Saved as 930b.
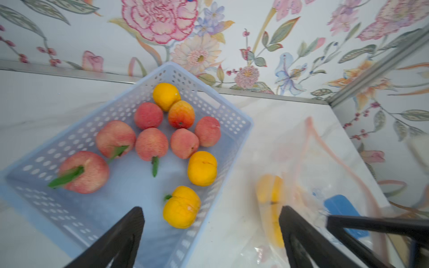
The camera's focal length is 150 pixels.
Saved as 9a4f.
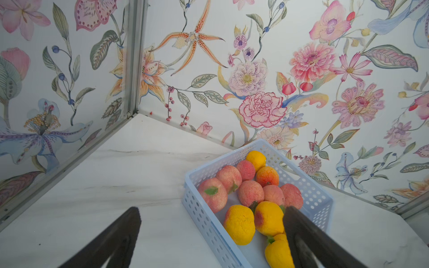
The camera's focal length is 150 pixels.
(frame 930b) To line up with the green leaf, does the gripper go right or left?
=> Left
